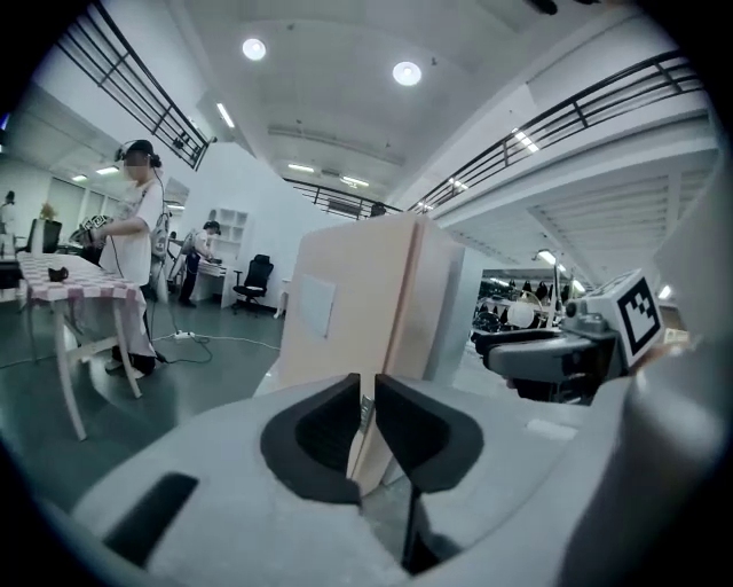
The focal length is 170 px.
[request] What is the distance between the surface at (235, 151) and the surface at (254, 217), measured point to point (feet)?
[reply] About 6.1 ft
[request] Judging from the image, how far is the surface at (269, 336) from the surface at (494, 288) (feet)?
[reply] About 10.3 ft
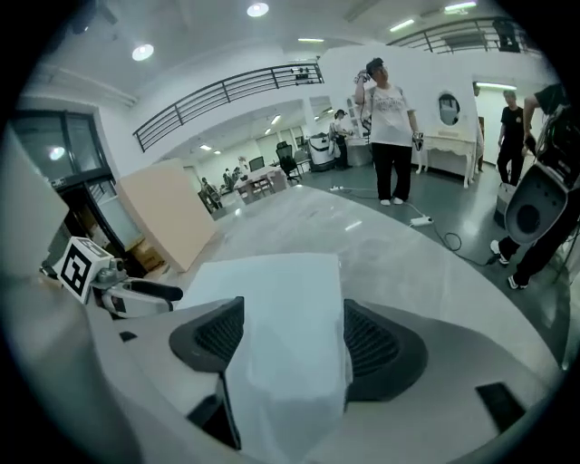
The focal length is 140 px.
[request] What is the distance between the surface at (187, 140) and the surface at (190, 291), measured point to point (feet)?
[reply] About 15.5 ft
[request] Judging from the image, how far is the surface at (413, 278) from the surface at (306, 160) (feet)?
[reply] About 14.0 ft
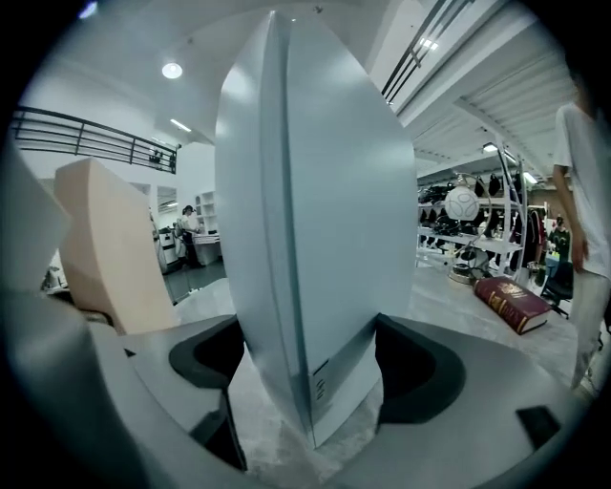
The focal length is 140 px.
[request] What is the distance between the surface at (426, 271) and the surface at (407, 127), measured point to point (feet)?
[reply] About 7.8 ft
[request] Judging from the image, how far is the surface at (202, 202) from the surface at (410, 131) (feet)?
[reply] About 15.8 ft
